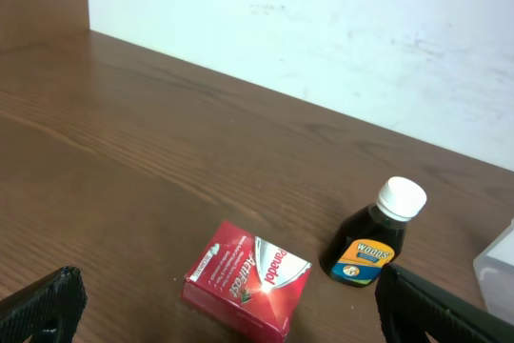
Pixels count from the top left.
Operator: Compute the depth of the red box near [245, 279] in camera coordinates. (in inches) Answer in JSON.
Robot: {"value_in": 9}
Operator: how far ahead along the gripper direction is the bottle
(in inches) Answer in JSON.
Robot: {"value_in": 5}
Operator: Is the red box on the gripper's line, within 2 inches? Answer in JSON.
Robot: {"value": false}
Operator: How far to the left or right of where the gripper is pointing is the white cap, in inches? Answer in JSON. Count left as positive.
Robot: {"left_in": -5}
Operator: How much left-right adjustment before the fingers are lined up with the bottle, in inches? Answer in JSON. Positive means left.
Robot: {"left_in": -5}
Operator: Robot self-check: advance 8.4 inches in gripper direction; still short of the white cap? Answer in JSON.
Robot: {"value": false}
